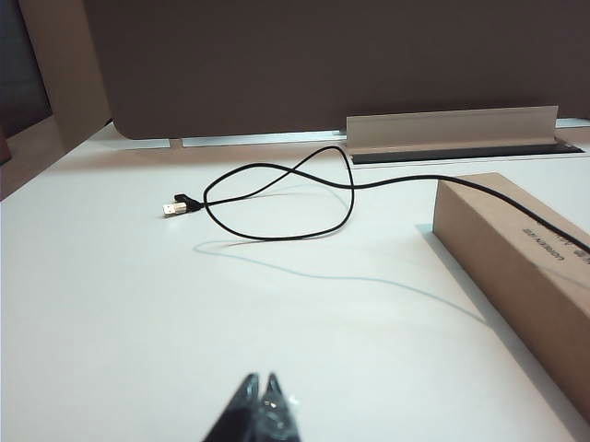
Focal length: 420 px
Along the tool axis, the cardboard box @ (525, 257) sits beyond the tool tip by 193 millimeters.
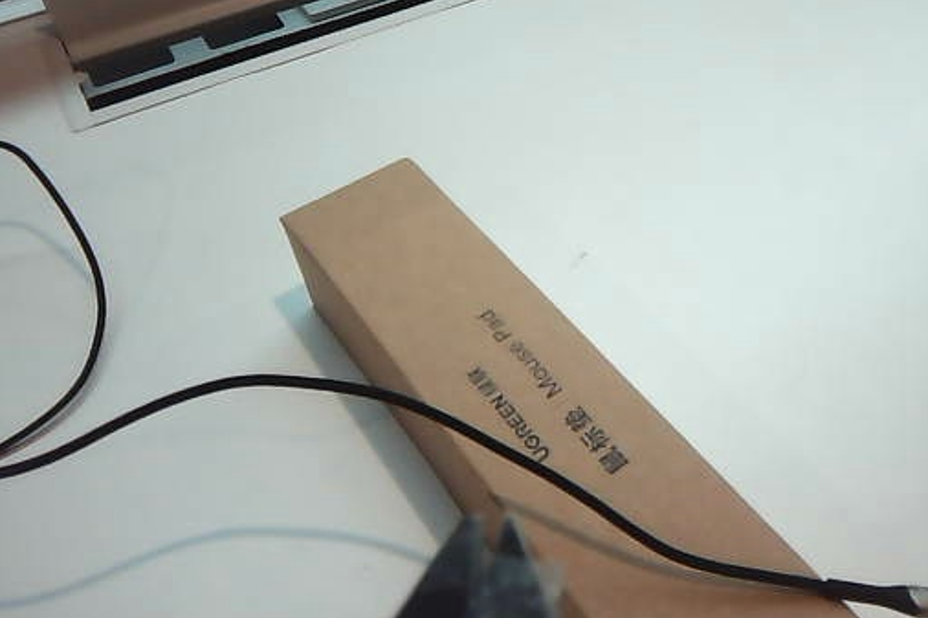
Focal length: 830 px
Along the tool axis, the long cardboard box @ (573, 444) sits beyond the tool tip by 152 millimeters.
